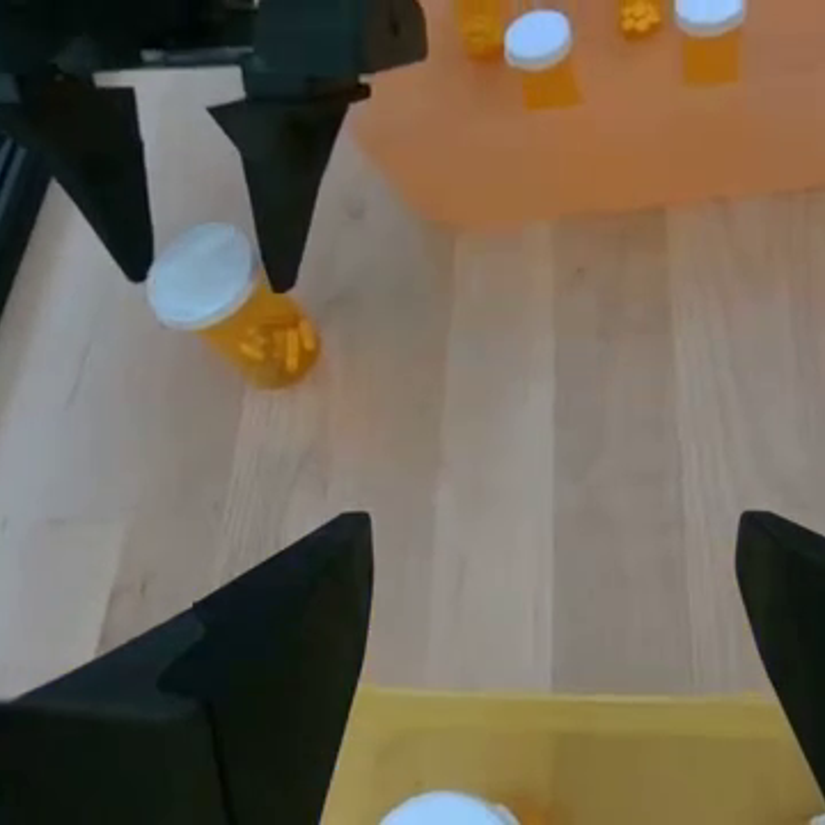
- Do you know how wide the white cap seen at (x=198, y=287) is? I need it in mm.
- 44 mm.
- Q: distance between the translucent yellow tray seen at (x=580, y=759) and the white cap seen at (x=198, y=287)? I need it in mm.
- 214 mm.
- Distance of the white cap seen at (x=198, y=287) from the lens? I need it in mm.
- 275 mm.
